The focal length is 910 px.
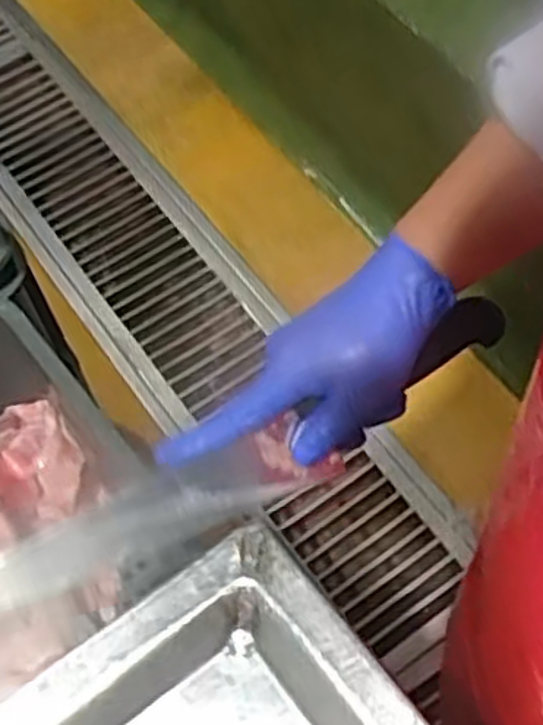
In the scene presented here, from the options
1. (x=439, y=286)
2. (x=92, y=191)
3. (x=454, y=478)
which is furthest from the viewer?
(x=92, y=191)

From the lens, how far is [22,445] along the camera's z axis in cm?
89.3

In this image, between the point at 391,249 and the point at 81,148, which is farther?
the point at 81,148

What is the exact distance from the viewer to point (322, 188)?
1.72 metres

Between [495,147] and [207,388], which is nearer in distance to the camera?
[495,147]

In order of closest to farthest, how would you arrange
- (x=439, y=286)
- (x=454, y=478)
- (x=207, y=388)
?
1. (x=439, y=286)
2. (x=454, y=478)
3. (x=207, y=388)

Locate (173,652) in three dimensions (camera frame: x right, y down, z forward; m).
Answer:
(-0.057, 0.167, 0.521)

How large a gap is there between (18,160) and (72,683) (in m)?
1.49

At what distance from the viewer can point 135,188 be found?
5.931ft

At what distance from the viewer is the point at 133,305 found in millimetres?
1669

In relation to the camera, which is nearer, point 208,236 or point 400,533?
point 400,533

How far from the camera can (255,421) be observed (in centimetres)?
49.6

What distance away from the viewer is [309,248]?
1733 millimetres

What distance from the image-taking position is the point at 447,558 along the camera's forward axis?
1.42m

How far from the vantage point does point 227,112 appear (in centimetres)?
187.9

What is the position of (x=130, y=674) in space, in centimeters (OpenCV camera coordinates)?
(-8.0, 17.8, 51.4)

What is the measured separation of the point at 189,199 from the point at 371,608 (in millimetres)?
855

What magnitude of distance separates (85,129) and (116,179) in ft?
0.45

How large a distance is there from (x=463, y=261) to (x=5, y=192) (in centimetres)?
143.4

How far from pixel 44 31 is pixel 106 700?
180.0 cm

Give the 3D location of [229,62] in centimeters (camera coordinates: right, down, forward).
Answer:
(-8.1, -57.3, 176.4)

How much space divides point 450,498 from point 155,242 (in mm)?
743

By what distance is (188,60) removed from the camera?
6.267 ft
